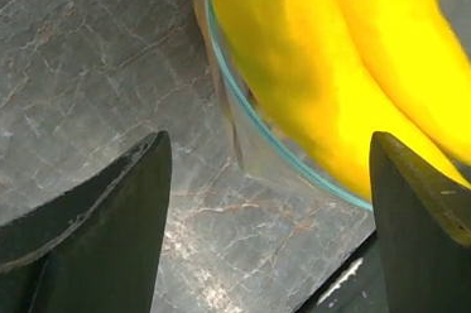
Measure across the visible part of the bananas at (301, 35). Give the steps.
Physical span ≈ 3.3 cm
Opposite edges: (238, 71), (342, 14)
Span in pixels = sqrt((342 - 238)^2 + (71 - 14)^2) = 119 px
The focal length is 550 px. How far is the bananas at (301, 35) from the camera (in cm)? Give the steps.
Depth = focal length * physical span / span in pixels = 550 * 3.3 / 119 = 15.3 cm
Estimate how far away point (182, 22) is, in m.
0.333
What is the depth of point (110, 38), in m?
0.310
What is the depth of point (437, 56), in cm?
18.5
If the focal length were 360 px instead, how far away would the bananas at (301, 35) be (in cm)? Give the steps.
Depth = focal length * physical span / span in pixels = 360 * 3.3 / 119 = 10.0 cm
